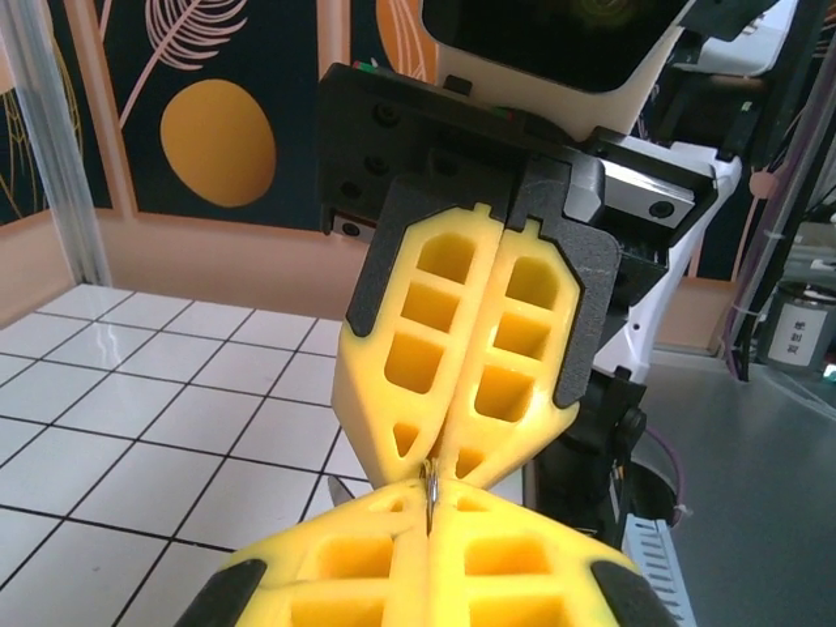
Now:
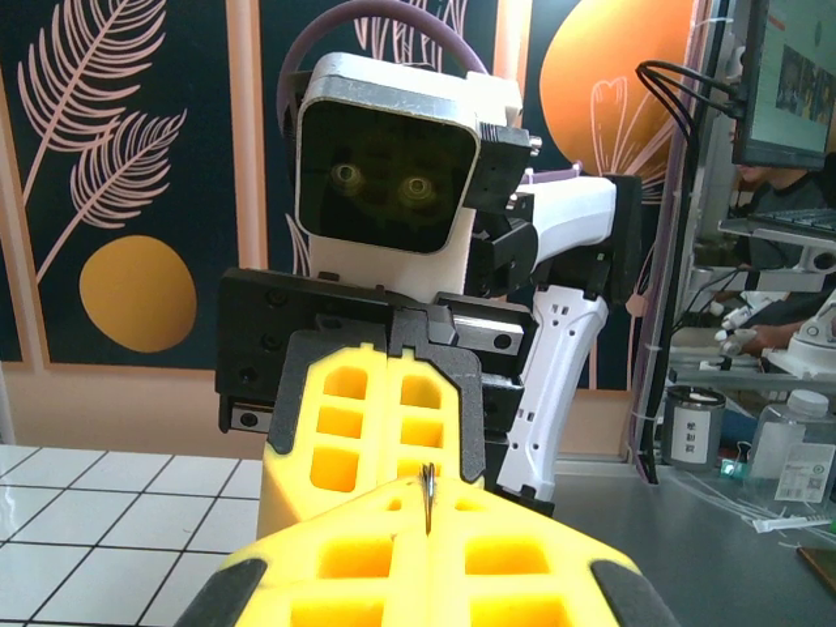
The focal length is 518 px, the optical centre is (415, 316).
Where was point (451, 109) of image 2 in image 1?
out of view
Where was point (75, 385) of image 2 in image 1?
[161, 235]
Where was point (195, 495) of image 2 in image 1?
[275, 348]
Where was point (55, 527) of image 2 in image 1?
[152, 363]
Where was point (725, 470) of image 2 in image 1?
[828, 376]
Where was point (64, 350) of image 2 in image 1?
[150, 200]
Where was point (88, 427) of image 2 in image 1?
[175, 277]
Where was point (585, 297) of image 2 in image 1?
[719, 157]
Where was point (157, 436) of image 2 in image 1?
[239, 290]
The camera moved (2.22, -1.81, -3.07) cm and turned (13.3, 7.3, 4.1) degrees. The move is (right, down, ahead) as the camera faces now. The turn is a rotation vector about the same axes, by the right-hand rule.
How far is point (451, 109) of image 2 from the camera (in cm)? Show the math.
Match in image 1: out of view, so can't triangulate
Depth ≈ 12.3 cm
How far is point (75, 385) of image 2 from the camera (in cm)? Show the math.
Match in image 1: (161, 235)
Lens distortion: small
Corrected for the turn = (161, 235) rotated by (-13.3, -7.3, -4.1) degrees = (74, 377)
Shift in y = 377 - 385 = -8 px, too small to triangulate
Depth ≈ 81.0 cm
